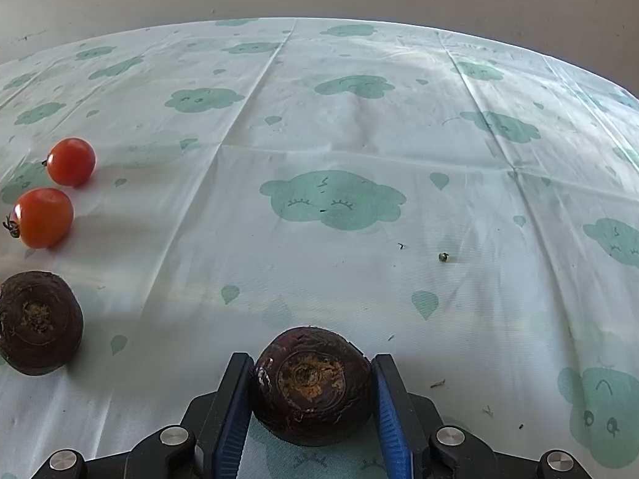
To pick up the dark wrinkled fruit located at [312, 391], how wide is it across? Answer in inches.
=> 1.4 inches
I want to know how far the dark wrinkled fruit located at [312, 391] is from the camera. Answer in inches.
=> 4.0 inches
